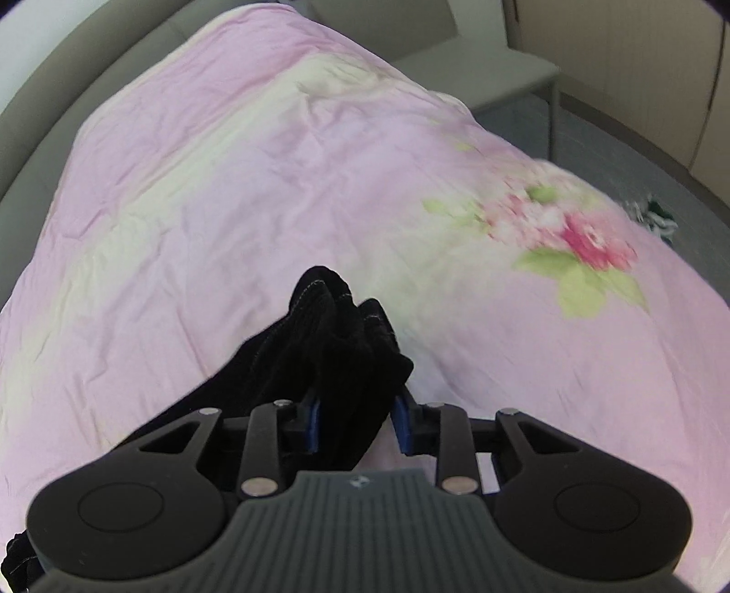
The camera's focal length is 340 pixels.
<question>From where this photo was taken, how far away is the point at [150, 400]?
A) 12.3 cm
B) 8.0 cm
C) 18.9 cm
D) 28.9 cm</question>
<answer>D)</answer>
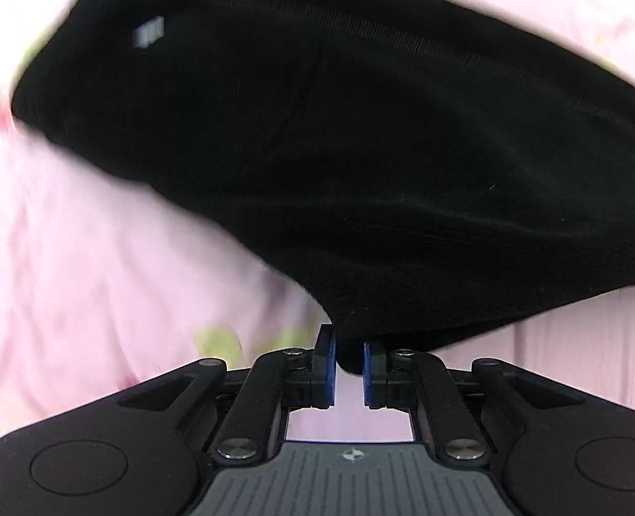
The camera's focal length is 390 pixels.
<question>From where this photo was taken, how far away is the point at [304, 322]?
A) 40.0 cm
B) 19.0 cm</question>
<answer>B)</answer>
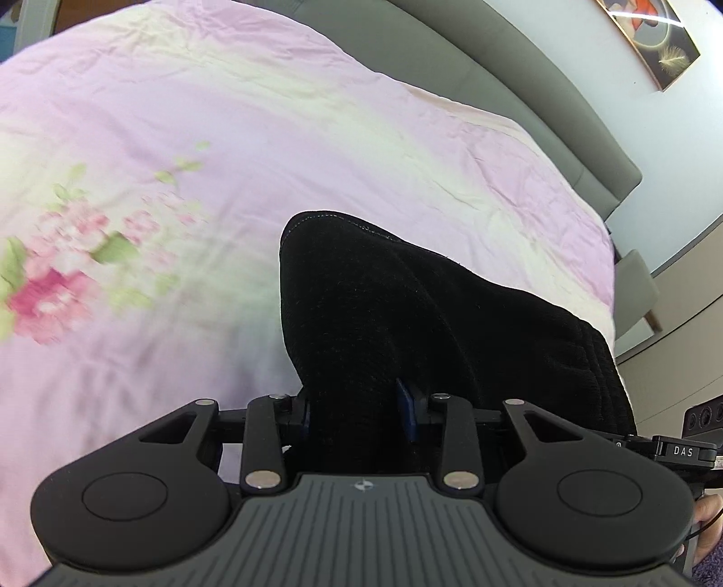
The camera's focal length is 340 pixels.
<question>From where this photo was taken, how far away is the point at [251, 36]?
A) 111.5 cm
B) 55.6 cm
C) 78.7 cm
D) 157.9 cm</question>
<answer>B)</answer>
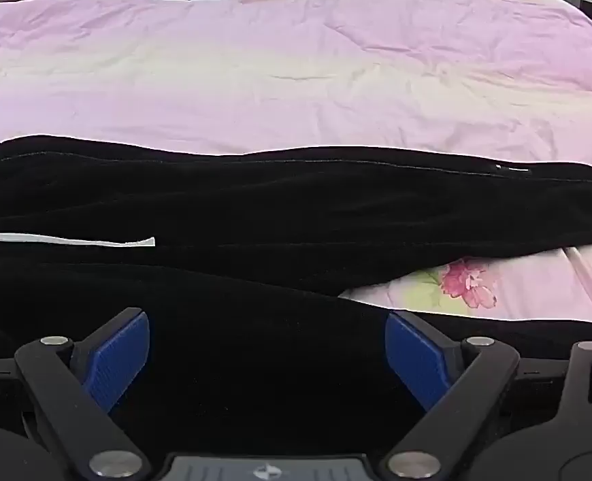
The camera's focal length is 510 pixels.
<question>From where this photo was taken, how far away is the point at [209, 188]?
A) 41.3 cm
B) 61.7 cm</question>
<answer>B)</answer>
